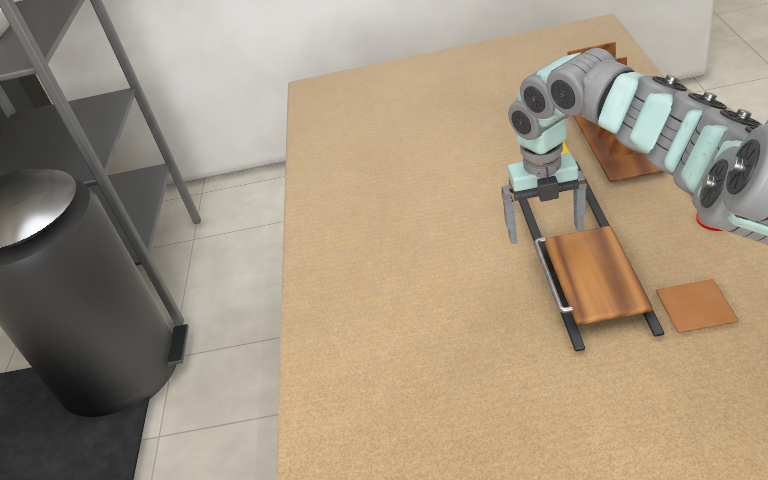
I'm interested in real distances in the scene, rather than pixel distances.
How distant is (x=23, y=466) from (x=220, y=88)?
1.511 m

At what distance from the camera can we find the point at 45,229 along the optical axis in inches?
73.59

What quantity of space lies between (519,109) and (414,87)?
0.835 metres

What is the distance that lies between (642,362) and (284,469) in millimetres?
591

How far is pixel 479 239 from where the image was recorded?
145.3 centimetres

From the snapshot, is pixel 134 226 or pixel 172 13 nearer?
pixel 134 226

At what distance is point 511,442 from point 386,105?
105.5 centimetres

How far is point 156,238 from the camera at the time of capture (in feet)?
9.449

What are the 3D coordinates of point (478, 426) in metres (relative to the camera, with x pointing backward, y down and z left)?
(-1.132, 0.289, -0.146)

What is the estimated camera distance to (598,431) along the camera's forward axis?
1.088 metres

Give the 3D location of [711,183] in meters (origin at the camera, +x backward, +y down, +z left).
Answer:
(-0.759, -0.059, -0.340)

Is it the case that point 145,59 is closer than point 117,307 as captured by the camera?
No

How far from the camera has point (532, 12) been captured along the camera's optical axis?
2774 mm

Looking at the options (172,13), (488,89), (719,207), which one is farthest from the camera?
(172,13)

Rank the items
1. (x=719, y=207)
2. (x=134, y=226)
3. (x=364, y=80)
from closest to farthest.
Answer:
1. (x=719, y=207)
2. (x=364, y=80)
3. (x=134, y=226)

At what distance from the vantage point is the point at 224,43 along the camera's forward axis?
2.748 meters

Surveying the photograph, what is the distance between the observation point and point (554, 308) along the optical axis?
1.283 metres

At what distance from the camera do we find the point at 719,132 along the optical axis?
0.828 meters

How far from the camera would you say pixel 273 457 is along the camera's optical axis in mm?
2017

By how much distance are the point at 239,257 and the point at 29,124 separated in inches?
32.74

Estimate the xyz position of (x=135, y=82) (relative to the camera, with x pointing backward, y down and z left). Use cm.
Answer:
(-248.7, -53.6, 84.6)

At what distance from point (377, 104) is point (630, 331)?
0.967m
